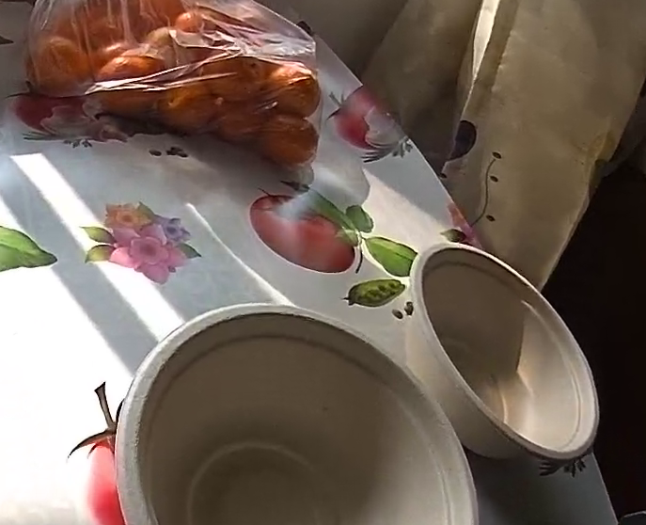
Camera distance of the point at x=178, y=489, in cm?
18.3 centimetres

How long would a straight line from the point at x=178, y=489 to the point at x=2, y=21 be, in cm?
43.0 centimetres

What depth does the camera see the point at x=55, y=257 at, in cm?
24.8 centimetres

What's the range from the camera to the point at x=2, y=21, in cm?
41.4 centimetres

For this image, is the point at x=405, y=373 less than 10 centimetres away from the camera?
nope

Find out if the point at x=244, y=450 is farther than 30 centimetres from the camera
nope

